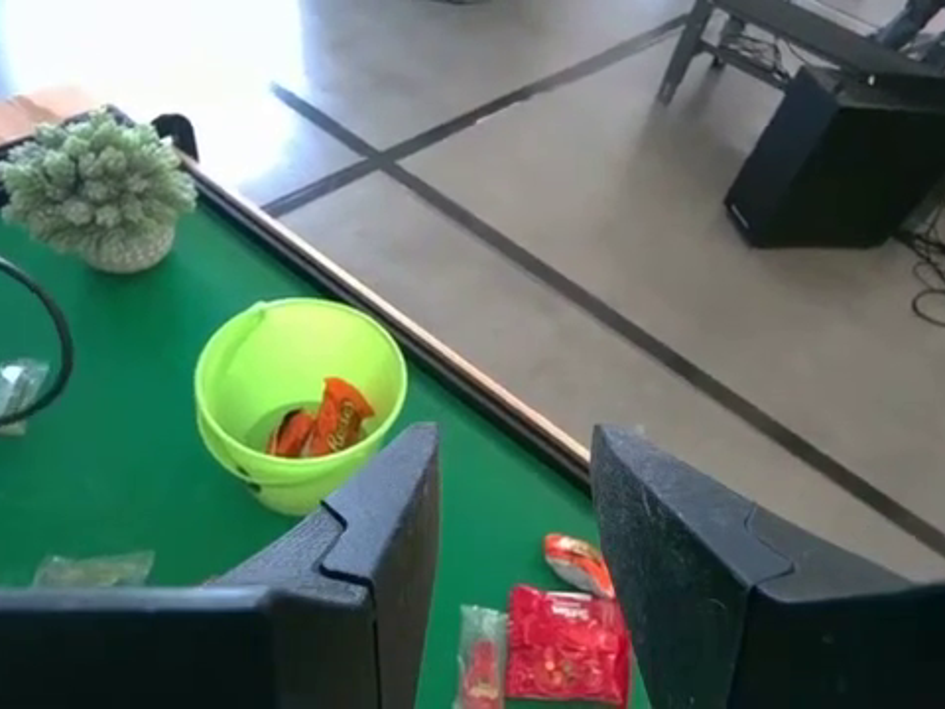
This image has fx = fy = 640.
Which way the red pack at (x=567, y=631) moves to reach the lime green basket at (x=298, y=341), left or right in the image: left.
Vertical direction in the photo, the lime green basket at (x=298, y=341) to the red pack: down.
